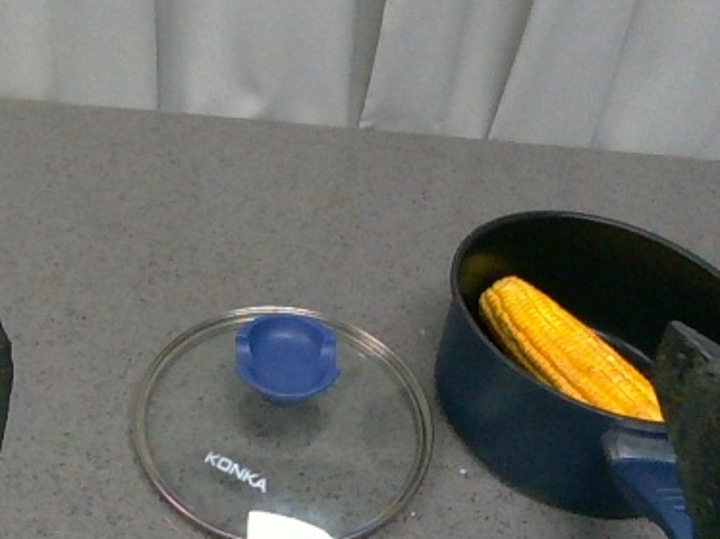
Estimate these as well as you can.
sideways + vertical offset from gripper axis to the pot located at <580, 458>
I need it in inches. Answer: 5.9 inches to the right and 9.0 inches down, then it's aligned.
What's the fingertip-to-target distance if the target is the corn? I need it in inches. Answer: 14.3 inches from the fingertips.
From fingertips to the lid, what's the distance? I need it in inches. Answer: About 14.0 inches.
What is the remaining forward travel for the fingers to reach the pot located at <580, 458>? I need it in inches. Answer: The pot located at <580, 458> is 7.2 inches ahead.
